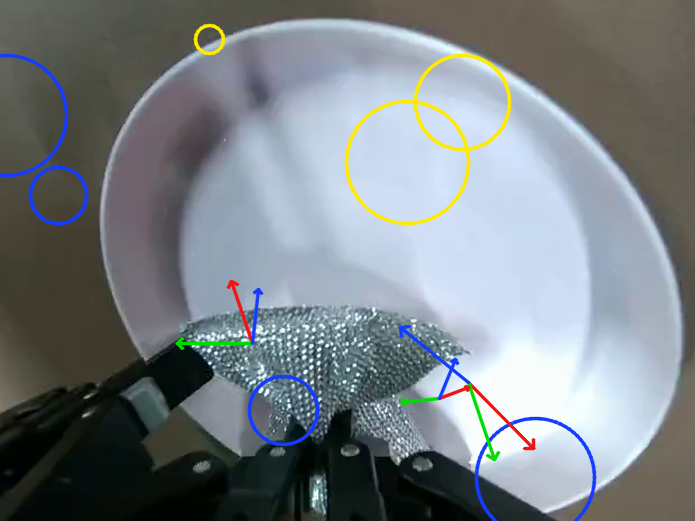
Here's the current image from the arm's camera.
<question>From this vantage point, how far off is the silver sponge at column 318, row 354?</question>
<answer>Around 12.3 centimeters</answer>
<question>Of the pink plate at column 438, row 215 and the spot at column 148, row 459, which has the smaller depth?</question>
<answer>The pink plate at column 438, row 215</answer>
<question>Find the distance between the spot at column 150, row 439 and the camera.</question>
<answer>Around 27.0 centimeters</answer>
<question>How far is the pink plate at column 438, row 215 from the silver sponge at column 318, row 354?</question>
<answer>Around 5.4 centimeters</answer>
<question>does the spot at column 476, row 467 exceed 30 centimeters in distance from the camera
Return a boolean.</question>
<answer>False</answer>
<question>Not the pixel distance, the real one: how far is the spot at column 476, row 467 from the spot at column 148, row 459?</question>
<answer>Around 12.1 centimeters</answer>
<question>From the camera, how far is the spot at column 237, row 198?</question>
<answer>Around 15.5 centimeters</answer>
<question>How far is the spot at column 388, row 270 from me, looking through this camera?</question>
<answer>Around 14.7 centimeters</answer>
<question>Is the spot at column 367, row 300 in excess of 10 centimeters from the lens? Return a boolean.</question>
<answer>True</answer>
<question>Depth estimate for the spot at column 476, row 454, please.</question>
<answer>Around 16.6 centimeters</answer>
